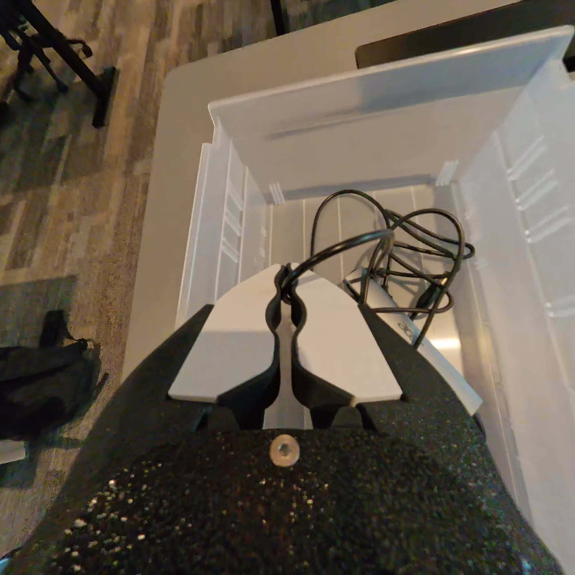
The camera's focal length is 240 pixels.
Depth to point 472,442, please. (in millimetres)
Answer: 54 millimetres
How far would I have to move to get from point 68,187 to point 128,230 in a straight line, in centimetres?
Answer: 65.5 centimetres
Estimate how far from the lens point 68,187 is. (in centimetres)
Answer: 154.2 centimetres
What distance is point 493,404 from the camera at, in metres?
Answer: 0.173 metres
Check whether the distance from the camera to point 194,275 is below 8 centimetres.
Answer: no
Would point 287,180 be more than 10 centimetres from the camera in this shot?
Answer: yes
